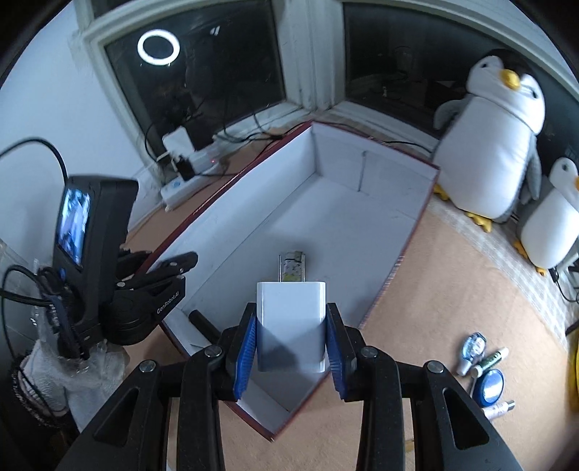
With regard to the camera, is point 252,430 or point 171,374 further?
point 252,430

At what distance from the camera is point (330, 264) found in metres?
0.272

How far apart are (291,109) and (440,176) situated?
393 millimetres

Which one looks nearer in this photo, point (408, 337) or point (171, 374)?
point (171, 374)

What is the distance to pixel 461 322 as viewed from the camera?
0.210 meters

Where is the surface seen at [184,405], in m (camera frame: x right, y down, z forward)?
(-0.031, 0.044, 0.047)

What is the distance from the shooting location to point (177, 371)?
0.217 ft

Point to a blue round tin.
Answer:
(489,377)

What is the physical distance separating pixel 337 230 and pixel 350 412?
0.227 meters

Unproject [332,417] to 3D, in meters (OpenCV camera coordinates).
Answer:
(0.043, 0.173, 0.182)

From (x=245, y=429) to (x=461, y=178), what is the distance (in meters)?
0.444

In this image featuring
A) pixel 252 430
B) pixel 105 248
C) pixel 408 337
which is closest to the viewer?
pixel 105 248

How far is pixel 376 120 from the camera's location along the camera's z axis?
436 millimetres

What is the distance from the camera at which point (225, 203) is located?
0.768 feet

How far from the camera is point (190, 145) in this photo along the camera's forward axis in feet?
1.108

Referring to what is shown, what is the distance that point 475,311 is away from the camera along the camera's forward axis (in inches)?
8.36

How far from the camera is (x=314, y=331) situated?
0.098 meters

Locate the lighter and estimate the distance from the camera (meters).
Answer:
[293,266], 0.264 meters

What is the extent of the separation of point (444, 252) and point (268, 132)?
413mm

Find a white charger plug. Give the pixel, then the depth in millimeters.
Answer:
[291, 319], 100 millimeters
